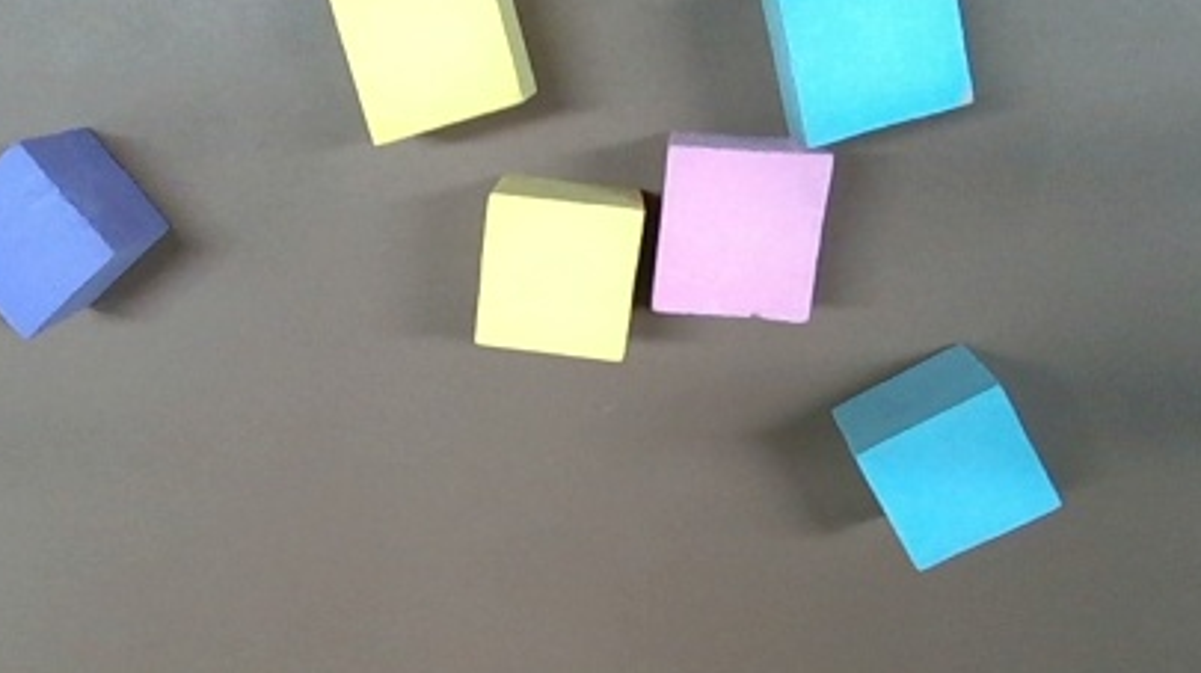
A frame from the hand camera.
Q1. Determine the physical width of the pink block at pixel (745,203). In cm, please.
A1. 5.8 cm

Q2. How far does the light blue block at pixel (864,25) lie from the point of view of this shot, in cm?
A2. 40.1 cm

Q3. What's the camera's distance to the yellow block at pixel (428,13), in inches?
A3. 16.4 in

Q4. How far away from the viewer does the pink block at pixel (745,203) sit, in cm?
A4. 42.7 cm

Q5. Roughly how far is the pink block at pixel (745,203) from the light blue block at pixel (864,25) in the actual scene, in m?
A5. 0.072 m

